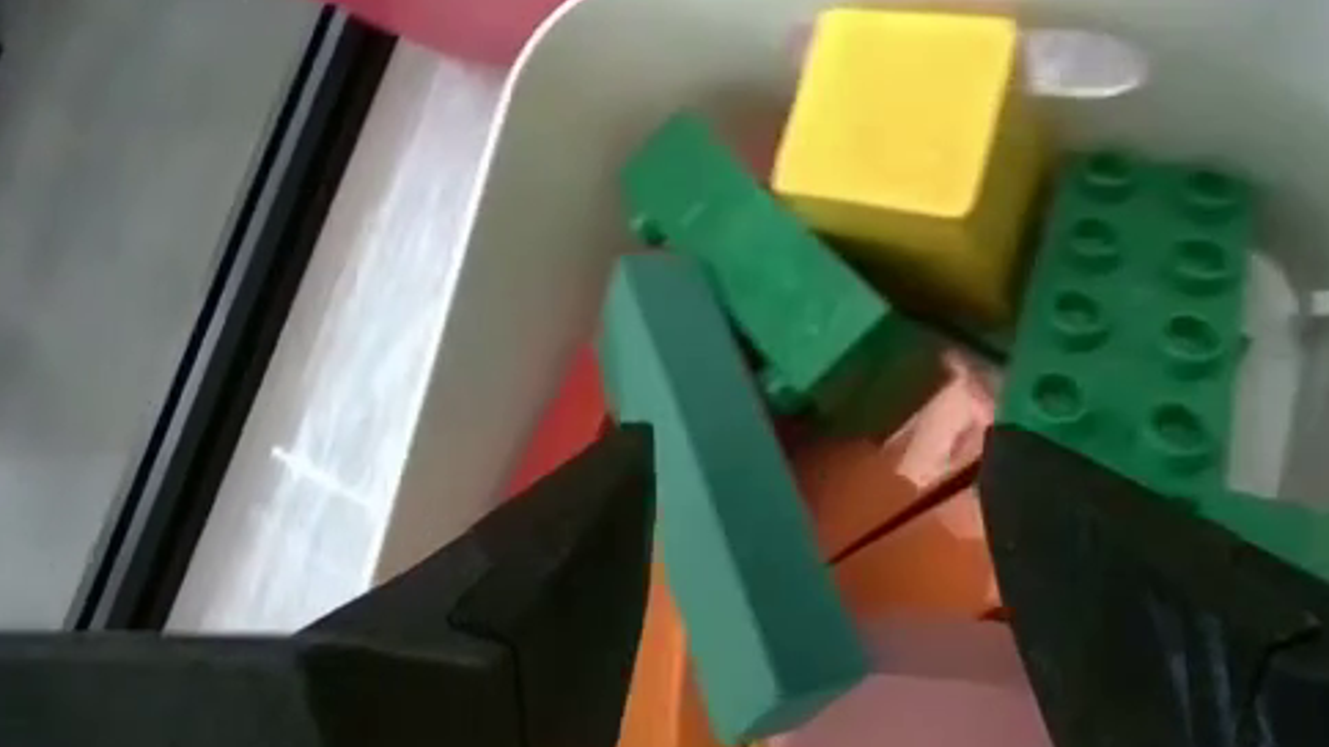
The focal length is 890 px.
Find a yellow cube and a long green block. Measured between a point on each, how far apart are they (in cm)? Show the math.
Yellow cube: at (913, 157), depth ≈ 12.4 cm
Long green block: at (852, 355), depth ≈ 13.6 cm
Gap in the image plane ≈ 2.9 cm
Depth gap = 13.6 - 12.4 = 1.2 cm
Distance = √(gap in the image plane² + depth gap²) = √(2.9² + 1.2²) = 3.1 cm
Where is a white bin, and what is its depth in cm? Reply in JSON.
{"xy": [1322, 86], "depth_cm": 11.8}
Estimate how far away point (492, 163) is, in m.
0.154
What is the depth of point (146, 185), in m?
1.782
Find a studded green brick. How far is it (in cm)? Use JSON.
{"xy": [1127, 339], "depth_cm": 13.5}
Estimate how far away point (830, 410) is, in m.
0.143
